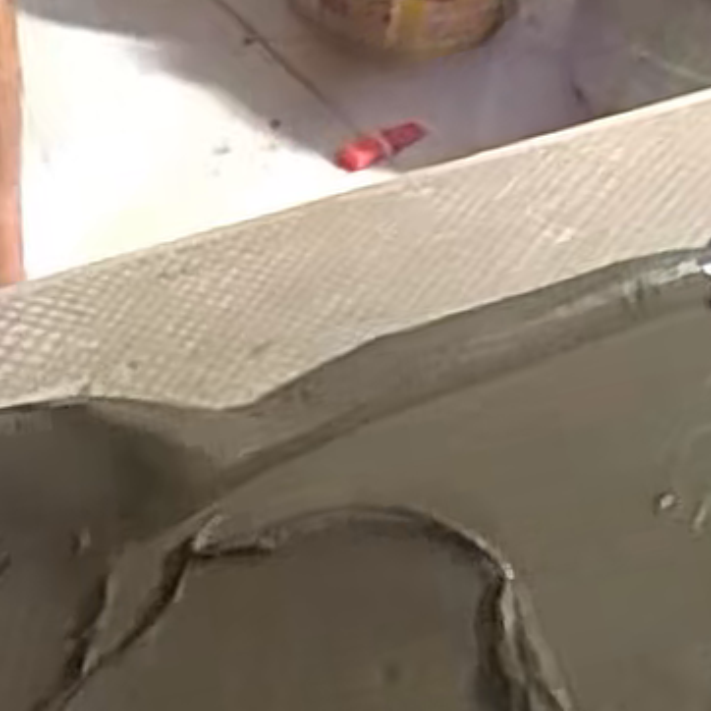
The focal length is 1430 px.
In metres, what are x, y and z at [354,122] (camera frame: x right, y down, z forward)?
(-0.001, -0.198, 1.219)

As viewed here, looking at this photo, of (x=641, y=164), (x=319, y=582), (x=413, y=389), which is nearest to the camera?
(x=319, y=582)

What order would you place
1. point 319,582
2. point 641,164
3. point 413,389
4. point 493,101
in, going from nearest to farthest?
point 319,582, point 413,389, point 641,164, point 493,101

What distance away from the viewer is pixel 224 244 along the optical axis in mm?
659

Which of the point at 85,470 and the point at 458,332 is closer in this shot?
the point at 85,470

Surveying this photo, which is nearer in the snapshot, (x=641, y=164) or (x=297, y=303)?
(x=297, y=303)

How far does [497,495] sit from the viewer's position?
1.900 ft

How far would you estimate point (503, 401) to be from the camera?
607mm

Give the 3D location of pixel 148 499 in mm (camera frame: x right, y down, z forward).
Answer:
(-80, 56, 548)

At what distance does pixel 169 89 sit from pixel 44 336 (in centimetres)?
73.7

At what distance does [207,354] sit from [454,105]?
27.53 inches

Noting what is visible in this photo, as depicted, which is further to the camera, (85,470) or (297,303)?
(297,303)

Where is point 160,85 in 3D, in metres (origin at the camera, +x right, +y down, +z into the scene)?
(-0.180, -0.249, 1.306)

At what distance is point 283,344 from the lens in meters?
0.620

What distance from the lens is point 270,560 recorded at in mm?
545

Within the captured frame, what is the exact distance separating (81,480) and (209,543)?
0.181 feet

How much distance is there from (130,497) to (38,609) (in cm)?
5.5

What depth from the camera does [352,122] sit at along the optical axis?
3.997ft

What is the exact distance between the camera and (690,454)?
614 millimetres

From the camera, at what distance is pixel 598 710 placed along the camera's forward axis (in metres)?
0.528

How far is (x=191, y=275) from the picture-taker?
2.100 feet

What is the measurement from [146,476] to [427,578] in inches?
4.52

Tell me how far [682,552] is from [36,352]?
27.8 cm
